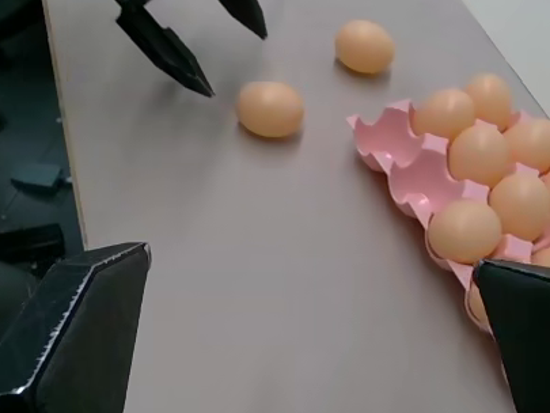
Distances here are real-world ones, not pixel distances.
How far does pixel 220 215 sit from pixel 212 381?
0.355 ft

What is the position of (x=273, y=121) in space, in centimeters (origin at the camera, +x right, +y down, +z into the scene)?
(-0.1, -5.8, 37.3)

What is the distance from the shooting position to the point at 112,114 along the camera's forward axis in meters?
0.382

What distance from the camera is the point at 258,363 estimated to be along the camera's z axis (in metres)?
0.299

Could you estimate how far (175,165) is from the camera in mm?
366

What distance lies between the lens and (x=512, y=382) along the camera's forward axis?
8.9 cm

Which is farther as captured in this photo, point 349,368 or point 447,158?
point 447,158

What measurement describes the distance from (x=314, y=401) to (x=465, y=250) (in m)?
0.122

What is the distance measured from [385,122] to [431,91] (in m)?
0.083

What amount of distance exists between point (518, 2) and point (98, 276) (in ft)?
1.938

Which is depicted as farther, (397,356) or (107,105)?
(107,105)

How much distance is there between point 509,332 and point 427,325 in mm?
251

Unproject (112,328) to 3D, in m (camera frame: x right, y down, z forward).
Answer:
(-0.024, 0.018, 0.078)

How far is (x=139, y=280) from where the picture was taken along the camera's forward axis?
96mm

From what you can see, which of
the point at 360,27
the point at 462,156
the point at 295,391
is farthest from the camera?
the point at 360,27

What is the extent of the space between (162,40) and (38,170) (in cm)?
90.5

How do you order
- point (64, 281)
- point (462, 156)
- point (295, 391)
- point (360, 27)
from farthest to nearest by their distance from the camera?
1. point (360, 27)
2. point (462, 156)
3. point (295, 391)
4. point (64, 281)

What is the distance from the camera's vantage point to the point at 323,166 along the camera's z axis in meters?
0.387

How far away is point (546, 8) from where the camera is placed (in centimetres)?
55.4

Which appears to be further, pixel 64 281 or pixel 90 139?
pixel 90 139

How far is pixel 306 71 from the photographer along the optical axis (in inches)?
17.37

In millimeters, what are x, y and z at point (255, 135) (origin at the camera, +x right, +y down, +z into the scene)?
(-14, -51, 393)

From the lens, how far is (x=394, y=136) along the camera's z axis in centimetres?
39.6
